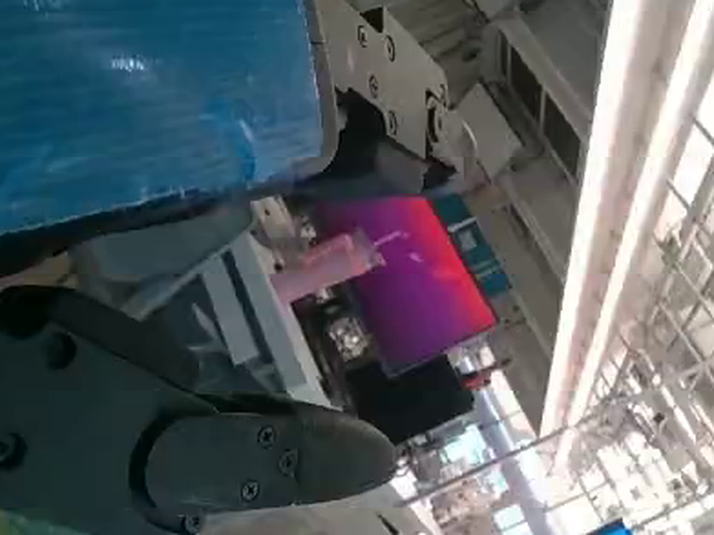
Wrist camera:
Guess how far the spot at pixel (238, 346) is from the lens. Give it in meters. about 1.664m
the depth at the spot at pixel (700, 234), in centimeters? about 411.1cm
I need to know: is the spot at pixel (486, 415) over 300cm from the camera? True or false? true
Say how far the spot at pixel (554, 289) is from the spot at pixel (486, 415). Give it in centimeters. about 104.3cm
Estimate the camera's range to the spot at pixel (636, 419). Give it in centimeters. about 505.1cm
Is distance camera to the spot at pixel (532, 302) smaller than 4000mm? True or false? false
